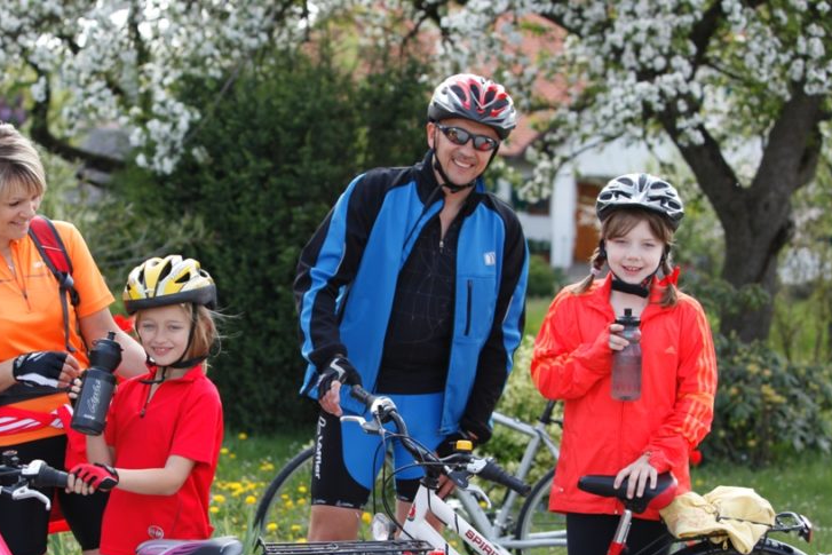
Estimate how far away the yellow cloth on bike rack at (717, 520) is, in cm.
399.2
